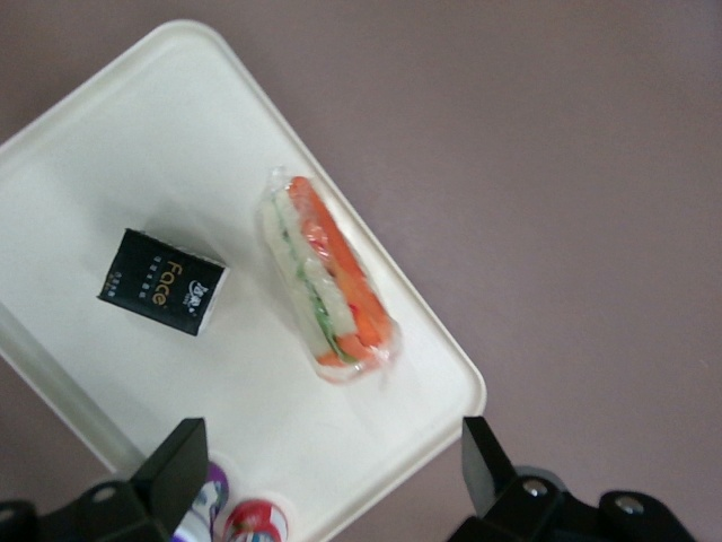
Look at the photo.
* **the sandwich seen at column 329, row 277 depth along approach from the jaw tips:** 10.8 centimeters
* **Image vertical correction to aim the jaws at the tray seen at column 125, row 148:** Up
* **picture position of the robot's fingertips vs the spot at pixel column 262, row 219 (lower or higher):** Lower
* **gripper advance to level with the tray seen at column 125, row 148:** 17.9 centimeters
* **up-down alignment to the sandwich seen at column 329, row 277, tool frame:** Up: 3.6 centimeters
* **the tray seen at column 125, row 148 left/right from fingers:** Left: 16.8 centimeters
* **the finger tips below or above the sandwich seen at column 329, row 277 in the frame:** Below
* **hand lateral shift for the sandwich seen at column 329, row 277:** Left: 1.2 centimeters
